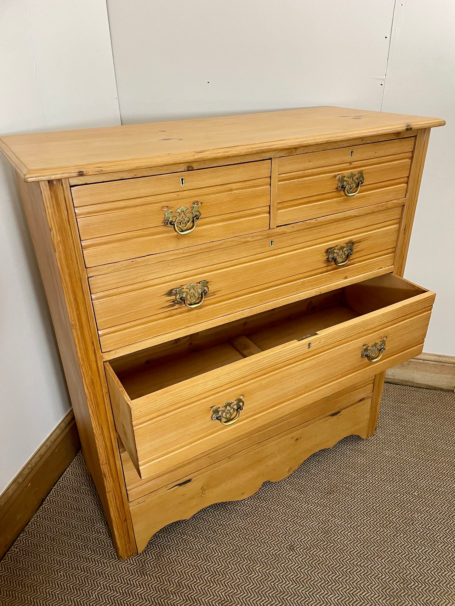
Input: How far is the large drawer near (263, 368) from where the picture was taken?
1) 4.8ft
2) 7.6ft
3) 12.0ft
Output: 1) 4.8ft
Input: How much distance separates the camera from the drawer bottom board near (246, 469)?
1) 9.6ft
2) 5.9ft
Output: 2) 5.9ft
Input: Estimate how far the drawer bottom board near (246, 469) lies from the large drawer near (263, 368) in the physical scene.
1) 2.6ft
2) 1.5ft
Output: 2) 1.5ft
